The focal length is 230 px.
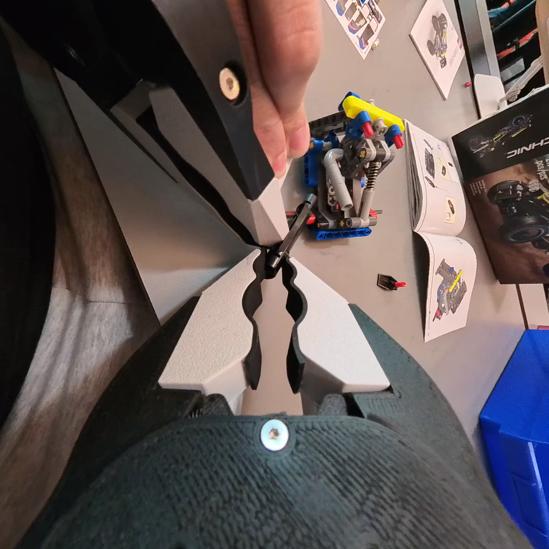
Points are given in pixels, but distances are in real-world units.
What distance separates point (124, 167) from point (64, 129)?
0.185 ft

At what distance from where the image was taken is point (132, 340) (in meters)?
0.161

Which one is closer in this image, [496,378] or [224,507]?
[224,507]

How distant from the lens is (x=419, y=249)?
27.8 centimetres

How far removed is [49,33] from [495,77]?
71.3 cm

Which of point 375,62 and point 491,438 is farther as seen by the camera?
point 491,438

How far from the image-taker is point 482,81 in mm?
417

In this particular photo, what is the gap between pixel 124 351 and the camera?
157 mm

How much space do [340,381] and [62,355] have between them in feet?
0.552

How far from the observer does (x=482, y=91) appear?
16.35 inches

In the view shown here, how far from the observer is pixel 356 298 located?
21.6 cm

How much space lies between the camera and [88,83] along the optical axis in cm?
8.5

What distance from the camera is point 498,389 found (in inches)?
13.73

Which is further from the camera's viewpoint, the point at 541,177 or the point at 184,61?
the point at 541,177

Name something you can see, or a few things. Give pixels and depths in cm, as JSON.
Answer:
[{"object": "tabletop", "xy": [356, 297], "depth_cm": 21.6}, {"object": "open booklet", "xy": [439, 208], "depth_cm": 27.9}, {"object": "toy model", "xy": [350, 178], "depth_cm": 16.2}, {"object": "dark bar", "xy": [294, 228], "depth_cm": 14.1}]

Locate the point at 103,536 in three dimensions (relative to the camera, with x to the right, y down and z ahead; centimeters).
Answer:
(-2.8, 4.3, 3.7)

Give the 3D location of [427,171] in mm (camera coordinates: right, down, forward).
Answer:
(182, -123, 275)
